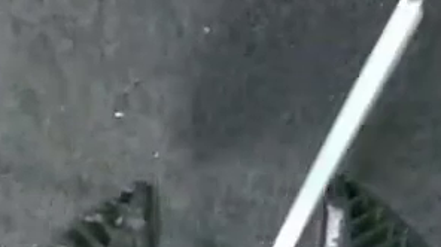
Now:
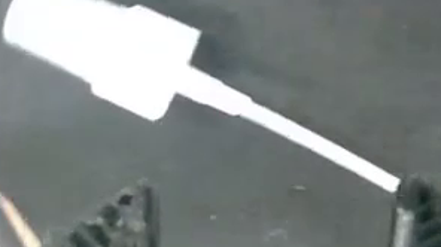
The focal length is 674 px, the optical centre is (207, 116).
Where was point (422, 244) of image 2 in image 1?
on the gripper
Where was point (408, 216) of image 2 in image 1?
on the gripper
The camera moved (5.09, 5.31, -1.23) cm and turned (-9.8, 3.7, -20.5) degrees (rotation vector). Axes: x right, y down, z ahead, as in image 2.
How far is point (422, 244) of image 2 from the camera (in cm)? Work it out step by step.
Match in image 1: it moves with the camera, so can't triangulate
Depth: about 10.6 cm
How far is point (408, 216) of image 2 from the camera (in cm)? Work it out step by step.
Match in image 1: it moves with the camera, so can't triangulate
Depth: about 11.4 cm
